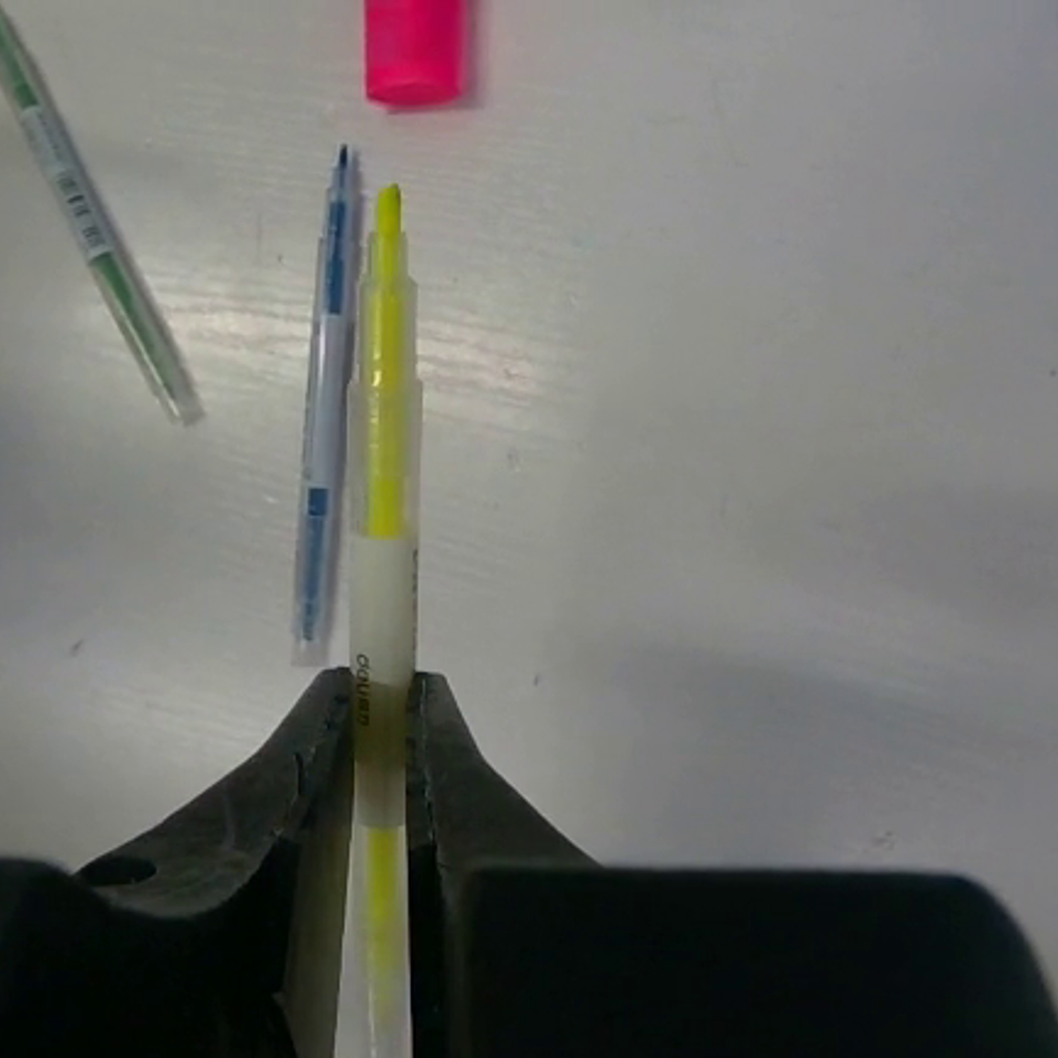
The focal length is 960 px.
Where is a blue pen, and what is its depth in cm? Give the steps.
Position in the image: (335, 255)
Edges: (308, 665), (346, 146)
Size in the image = sqrt((346 - 308)**2 + (665 - 146)**2) = 520 px
True size ~ 14.7 cm
Distance from the camera = focal length * true size / size in the image = 960 * 14.7 / 520 = 27.1 cm
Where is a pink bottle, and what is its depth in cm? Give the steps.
Position in the image: (416, 64)
Edges: (367, 50), (463, 50)
Size in the image = 463 - 367 = 96 px
True size ~ 2.5 cm
Distance from the camera = focal length * true size / size in the image = 960 * 2.5 / 96 = 25.0 cm
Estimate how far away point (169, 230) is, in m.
0.279
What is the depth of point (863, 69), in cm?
23.3
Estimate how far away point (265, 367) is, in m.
0.277
